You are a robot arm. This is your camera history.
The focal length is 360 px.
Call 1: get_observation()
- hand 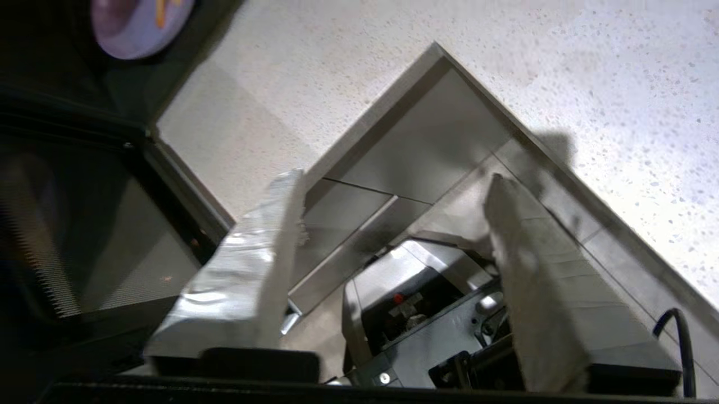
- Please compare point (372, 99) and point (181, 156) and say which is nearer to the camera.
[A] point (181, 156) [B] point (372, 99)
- B
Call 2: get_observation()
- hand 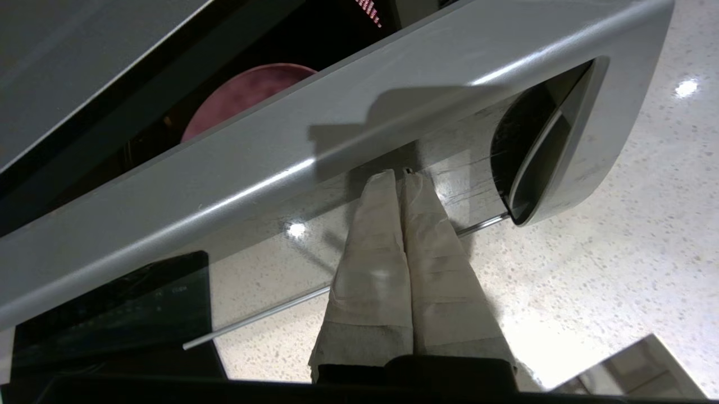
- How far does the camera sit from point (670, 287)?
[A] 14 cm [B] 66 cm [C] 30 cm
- C
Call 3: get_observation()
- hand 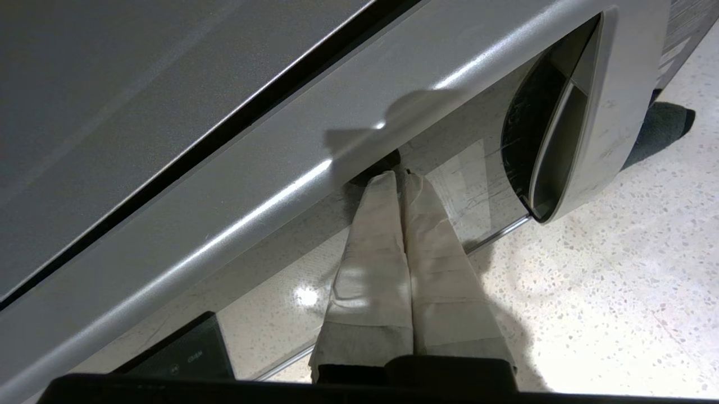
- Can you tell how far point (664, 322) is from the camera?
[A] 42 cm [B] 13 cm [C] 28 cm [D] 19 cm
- C
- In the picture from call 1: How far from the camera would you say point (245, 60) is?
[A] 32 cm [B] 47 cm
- B
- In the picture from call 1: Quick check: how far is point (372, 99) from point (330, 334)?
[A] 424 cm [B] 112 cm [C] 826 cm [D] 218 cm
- B
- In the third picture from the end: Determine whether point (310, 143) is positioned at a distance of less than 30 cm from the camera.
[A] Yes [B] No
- B
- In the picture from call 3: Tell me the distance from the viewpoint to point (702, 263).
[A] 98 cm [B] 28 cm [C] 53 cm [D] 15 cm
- B
